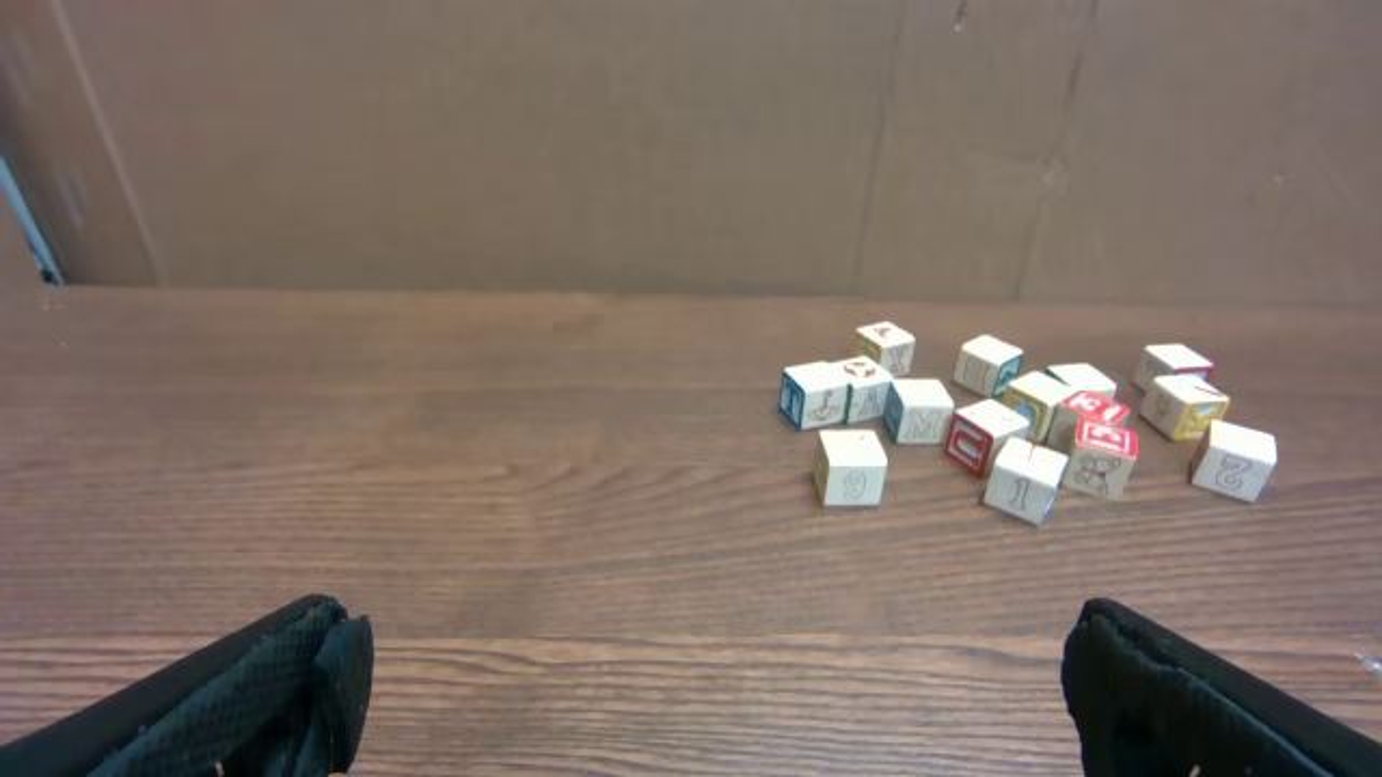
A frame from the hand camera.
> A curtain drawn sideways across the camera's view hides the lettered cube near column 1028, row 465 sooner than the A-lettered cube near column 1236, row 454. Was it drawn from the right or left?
left
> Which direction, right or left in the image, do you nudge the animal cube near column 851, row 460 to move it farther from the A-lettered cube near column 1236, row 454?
left
